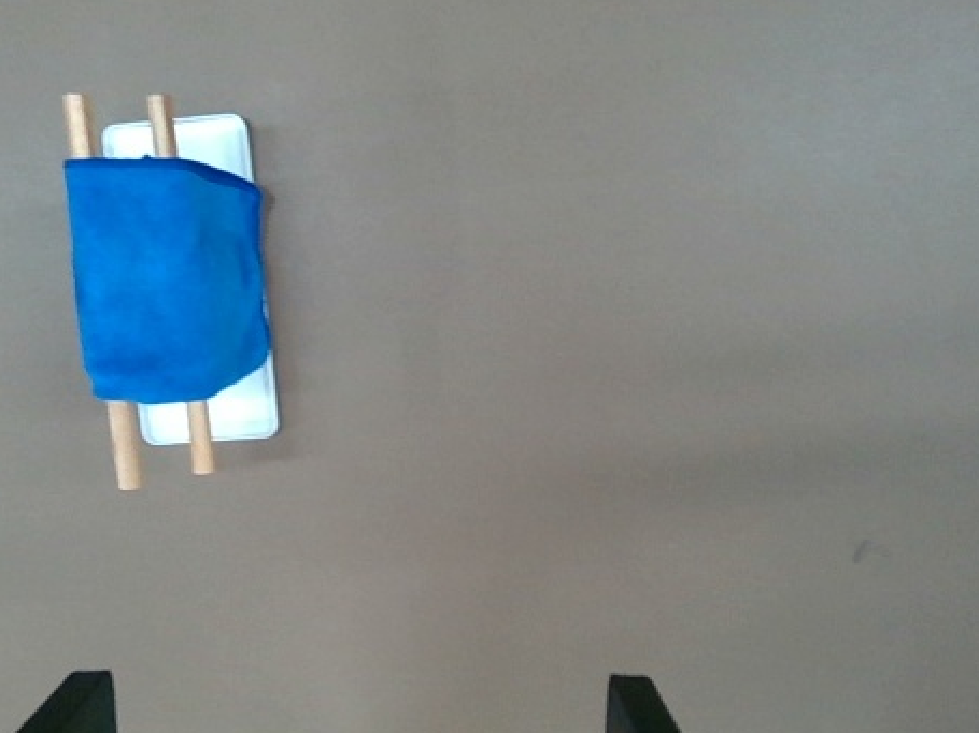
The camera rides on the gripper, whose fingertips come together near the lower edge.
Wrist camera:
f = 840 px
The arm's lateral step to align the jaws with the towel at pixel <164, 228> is one hundred forty-three millimetres to the left.
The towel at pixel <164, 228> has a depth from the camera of five hundred eleven millimetres.
